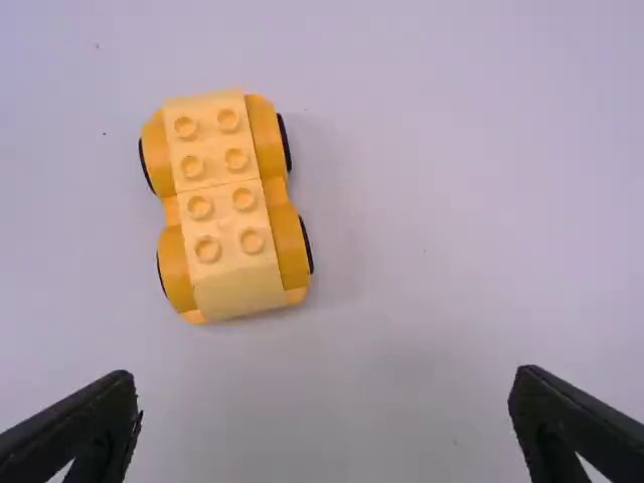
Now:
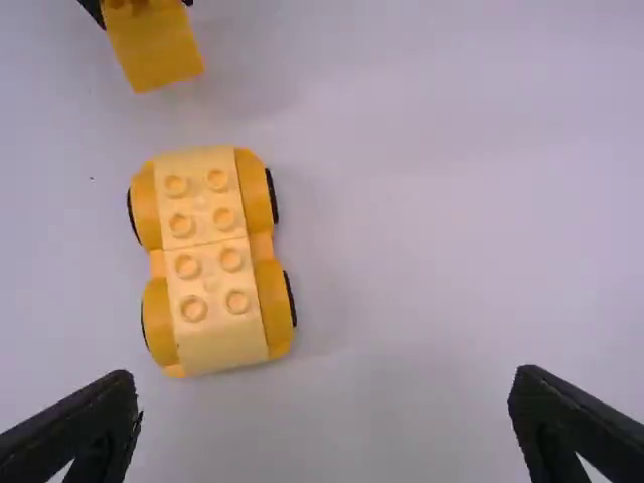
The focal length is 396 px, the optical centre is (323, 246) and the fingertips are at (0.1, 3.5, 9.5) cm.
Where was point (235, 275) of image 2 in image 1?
[248, 215]
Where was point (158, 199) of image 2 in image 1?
[169, 141]
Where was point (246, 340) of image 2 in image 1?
[261, 283]
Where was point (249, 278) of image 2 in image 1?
[262, 217]
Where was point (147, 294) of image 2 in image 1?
[162, 241]
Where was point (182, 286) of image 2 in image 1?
[196, 227]
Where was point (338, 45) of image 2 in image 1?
out of view
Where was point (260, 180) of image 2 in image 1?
[271, 124]
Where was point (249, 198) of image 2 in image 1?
[260, 141]
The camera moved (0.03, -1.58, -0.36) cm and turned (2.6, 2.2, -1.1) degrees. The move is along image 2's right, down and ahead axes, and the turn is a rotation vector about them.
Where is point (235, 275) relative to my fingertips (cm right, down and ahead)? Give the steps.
Same point in image 1: (248, 215)
Lens distortion: small
Without the rotation = (248, 215) rotated by (-2.6, -2.2, 1.1) degrees = (233, 231)
Disparity in y = 231 - 275 = -44 px
Pixels from centre = 231 - 246 = -15 px
Depth = (focal length × move down - pixels from centre × move ahead) / disparity = (396 × (-1.58) - (-15) × (-0.36)) / (-44) = (-625.68 - 5.4) / (-44) = -631.08 / (-44) = 14.3 cm
Right of the camera = (x - centre x) × depth / focal length = (235 - 323) × 14.3 / 396 = -3.2 cm
Down from the camera = (y - centre y) × depth / focal length = (275 - 246) × 14.3 / 396 = 1.0 cm
Offset = (right, down, depth) - fingertips = (-3.2, 1.0, 14.3) - (0.1, 3.5, 9.5) = (-3.3, -2.5, 4.8) cm
Between the fingers? no
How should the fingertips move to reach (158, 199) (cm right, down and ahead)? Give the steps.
Same point in image 1: (169, 141)
Lens distortion: small
Without the rotation = (169, 141) rotated by (-2.6, -2.2, 1.1) degrees = (155, 155)
Disparity in y = 155 - 199 = -44 px
Pixels from centre = 155 - 246 = -91 px
Depth = (focal length × move down - pixels from centre × move ahead) / disparity = (396 × (-1.58) - (-91) × (-0.36)) / (-44) = (-625.68 - 32.76) / (-44) = -658.44 / (-44) = 15.0 cm
Right of the camera = (x - centre x) × depth / focal length = (158 - 323) × 15.0 / 396 = -6.2 cm
Down from the camera = (y - centre y) × depth / focal length = (199 - 246) × 15.0 / 396 = -1.8 cm
Offset = (right, down, depth) - fingertips = (-6.2, -1.8, 15.0) - (0.1, 3.5, 9.5) = (-6.3, -5.3, 5.5) cm
Between the fingers? no
